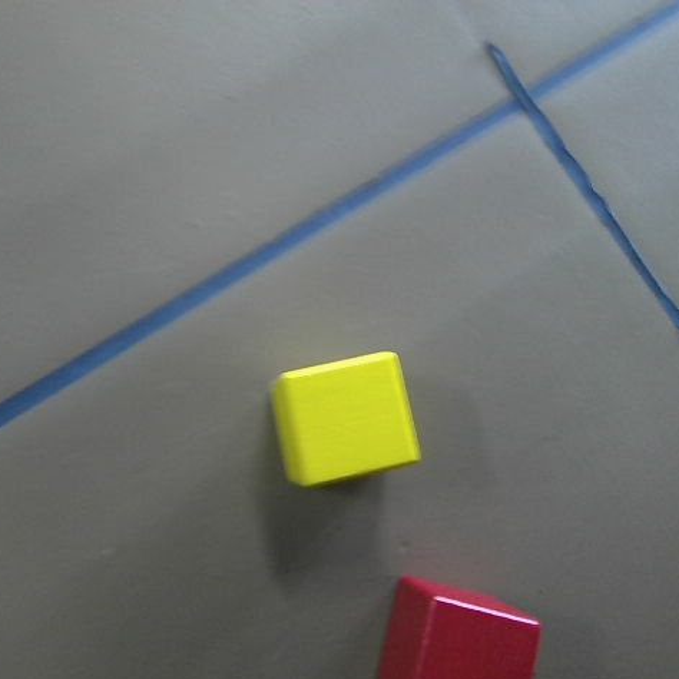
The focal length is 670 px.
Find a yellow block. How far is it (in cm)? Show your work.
Pixel: (344, 421)
Edges: (331, 363), (355, 475)
Size in the image = sqrt((355 - 331)**2 + (475 - 363)**2) = 115 px
Physical size ~ 4.8 cm
Distance = focal length * physical size / size in the image = 670 * 4.8 / 115 = 28.0 cm
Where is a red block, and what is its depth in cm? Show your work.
Pixel: (453, 638)
Edges: (387, 630), (532, 660)
Size in the image = sqrt((532 - 387)**2 + (660 - 630)**2) = 148 px
Physical size ~ 6.4 cm
Distance = focal length * physical size / size in the image = 670 * 6.4 / 148 = 29.0 cm
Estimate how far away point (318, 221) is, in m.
0.344
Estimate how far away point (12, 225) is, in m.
0.326
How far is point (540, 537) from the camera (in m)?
0.331
